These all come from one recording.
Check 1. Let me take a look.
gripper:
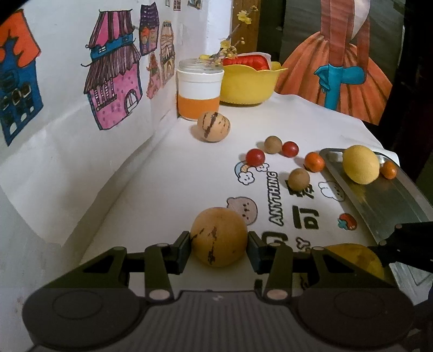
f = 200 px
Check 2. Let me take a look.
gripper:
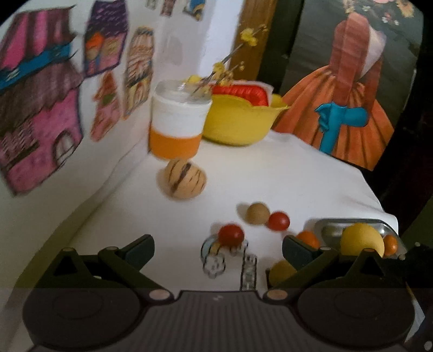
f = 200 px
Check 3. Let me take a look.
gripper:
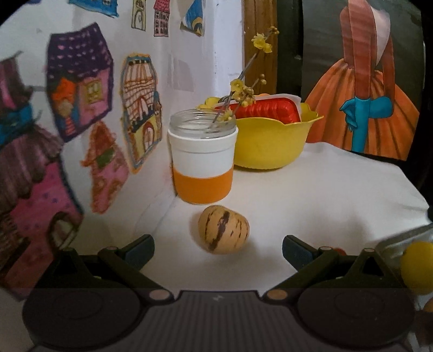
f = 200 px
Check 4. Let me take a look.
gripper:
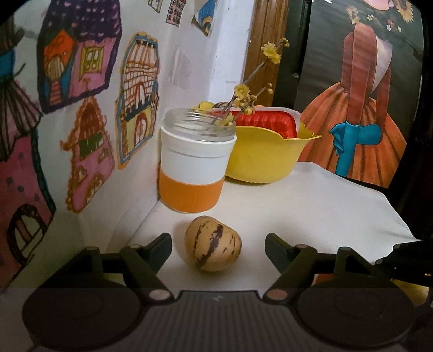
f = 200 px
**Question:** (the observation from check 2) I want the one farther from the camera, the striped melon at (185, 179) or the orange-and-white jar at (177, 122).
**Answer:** The orange-and-white jar.

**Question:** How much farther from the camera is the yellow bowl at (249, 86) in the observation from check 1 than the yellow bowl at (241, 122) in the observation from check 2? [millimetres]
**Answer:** 52 millimetres.

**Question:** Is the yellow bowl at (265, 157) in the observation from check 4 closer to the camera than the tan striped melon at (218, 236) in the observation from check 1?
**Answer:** No.

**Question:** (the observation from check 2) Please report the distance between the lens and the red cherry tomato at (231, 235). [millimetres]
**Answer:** Approx. 186 millimetres.

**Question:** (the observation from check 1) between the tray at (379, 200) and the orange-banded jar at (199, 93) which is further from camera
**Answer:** The orange-banded jar.

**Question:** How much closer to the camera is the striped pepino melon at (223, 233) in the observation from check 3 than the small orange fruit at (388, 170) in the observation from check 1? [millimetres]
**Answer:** 86 millimetres.

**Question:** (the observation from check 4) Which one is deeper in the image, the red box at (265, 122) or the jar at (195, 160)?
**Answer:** The red box.

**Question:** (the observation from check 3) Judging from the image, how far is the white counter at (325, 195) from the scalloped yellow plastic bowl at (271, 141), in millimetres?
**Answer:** Approx. 118 millimetres.

